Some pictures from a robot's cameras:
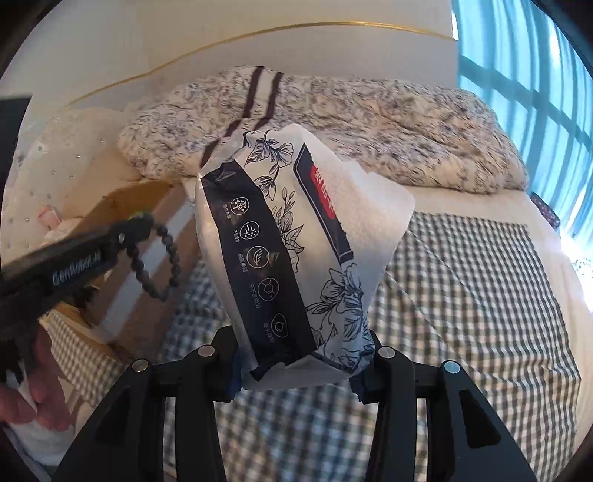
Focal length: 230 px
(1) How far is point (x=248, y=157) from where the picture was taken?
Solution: 0.084 m
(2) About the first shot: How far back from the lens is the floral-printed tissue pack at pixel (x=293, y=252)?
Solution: 0.074 m
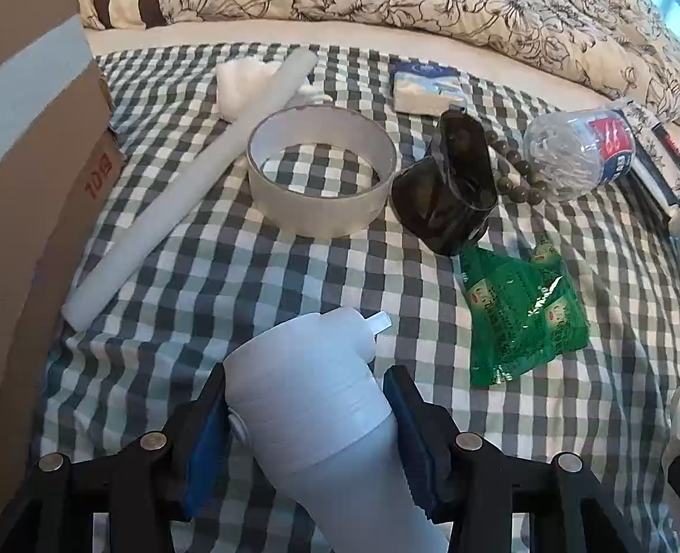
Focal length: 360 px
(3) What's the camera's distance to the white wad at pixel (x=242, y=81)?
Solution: 0.186 m
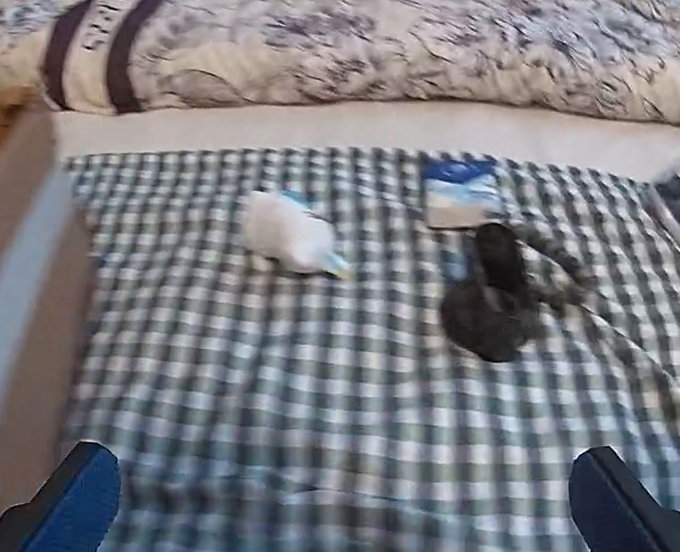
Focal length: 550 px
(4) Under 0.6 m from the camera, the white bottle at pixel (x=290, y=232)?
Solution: yes
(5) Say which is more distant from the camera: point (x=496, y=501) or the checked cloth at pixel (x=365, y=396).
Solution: the checked cloth at pixel (x=365, y=396)
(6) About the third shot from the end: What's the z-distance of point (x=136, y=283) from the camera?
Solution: 0.219 m
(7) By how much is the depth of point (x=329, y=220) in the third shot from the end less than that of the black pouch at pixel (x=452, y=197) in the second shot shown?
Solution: 0.079 m
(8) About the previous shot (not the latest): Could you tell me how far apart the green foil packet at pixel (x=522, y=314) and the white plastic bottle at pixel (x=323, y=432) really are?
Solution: 0.103 m
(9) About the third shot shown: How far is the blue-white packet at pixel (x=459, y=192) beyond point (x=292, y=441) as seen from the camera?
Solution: 0.105 m
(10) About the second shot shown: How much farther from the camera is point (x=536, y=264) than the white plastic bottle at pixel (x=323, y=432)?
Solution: 0.065 m
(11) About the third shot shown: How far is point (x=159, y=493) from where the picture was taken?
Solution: 0.231 m
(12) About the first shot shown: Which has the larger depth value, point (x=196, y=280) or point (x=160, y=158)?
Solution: point (x=160, y=158)
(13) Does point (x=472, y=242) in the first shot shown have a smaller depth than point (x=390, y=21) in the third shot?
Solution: yes
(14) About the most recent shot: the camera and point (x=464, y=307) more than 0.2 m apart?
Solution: yes
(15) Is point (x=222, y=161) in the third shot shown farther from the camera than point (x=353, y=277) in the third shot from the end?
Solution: yes
